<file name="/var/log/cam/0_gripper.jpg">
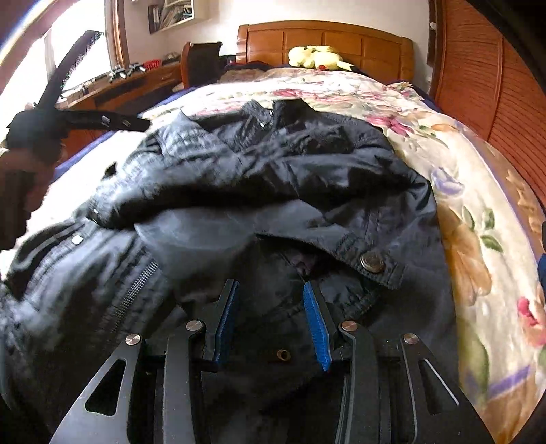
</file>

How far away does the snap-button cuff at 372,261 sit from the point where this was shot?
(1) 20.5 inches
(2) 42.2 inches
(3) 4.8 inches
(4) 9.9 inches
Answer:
(3)
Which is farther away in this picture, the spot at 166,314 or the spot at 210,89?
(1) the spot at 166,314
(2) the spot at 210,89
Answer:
(2)
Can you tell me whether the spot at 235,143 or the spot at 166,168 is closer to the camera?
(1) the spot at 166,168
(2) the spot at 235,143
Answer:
(1)
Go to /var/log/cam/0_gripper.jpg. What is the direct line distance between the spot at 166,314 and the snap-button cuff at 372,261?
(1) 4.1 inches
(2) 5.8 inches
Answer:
(2)
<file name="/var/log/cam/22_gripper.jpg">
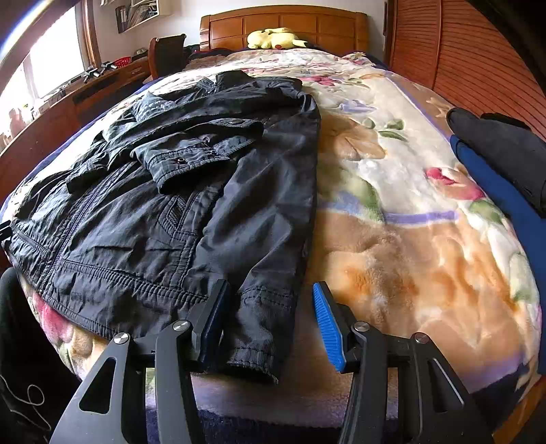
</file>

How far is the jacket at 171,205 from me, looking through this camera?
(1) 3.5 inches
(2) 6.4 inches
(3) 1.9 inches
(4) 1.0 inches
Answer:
(2)
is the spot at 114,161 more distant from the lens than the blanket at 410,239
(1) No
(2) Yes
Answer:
(2)
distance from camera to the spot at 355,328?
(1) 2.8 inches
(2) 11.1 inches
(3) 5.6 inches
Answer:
(1)
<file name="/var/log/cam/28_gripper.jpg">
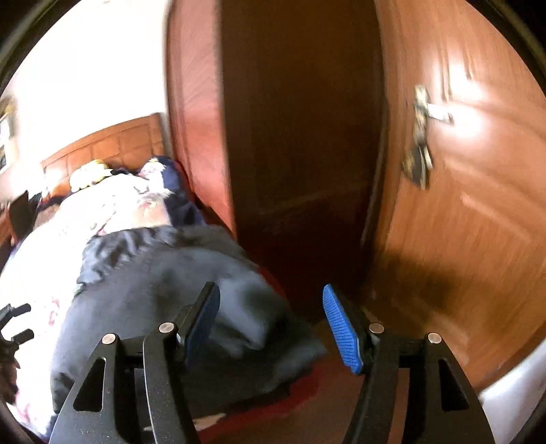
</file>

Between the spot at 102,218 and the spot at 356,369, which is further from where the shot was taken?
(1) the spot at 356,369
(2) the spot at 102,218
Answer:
(2)
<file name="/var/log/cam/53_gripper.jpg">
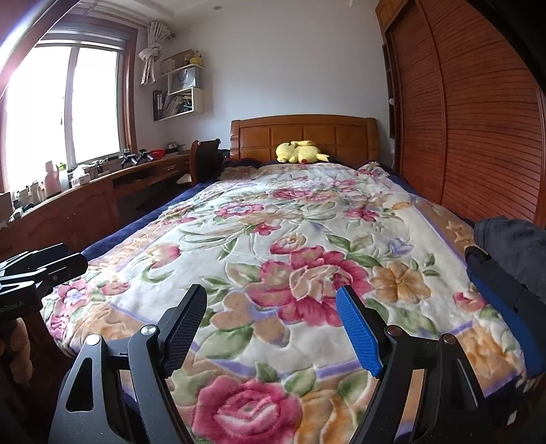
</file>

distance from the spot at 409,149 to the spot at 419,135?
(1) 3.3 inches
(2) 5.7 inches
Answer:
(2)
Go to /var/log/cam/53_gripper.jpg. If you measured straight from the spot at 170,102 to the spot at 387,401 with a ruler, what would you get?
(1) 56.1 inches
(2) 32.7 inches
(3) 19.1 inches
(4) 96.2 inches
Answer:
(4)
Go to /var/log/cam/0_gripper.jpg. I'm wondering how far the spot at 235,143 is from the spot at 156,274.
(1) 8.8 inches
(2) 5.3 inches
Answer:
(1)
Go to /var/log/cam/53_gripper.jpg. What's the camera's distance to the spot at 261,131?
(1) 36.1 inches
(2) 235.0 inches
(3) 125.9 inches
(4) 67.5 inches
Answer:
(4)
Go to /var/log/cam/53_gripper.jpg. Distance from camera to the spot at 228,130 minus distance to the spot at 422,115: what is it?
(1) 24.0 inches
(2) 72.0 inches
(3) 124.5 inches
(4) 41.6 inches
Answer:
(4)
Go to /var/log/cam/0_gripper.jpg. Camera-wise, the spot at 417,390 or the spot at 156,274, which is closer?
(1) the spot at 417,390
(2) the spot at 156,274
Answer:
(1)
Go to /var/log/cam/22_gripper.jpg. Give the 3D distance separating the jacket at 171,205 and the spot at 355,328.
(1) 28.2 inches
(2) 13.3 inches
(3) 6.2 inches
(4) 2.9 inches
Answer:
(3)
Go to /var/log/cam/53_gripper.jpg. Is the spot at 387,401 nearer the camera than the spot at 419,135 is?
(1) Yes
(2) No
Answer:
(1)
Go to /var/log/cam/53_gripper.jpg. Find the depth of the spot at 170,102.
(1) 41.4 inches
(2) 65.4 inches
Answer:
(2)
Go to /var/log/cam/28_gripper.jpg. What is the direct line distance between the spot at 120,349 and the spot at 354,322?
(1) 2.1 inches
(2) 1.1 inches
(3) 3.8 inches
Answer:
(3)
